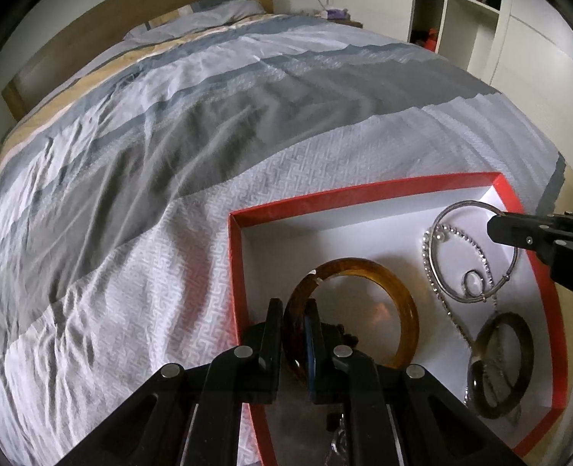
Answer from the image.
**Question:** the point at [441, 110] further than 4 inches from cam
**Answer:** yes

**Question:** Depth estimate for the point at [273, 84], please. Use inches.
**Answer:** 10.5

**Question:** How much more depth does the point at [137, 85] have than the point at [331, 305], in inches?
**Answer:** 10.6

**Question:** Depth reading at the point at [333, 193], in inches?
**Answer:** 4.9

**Question:** The point at [222, 129] and the point at [391, 69]: which is further from the camera?
**Answer:** point at [391, 69]

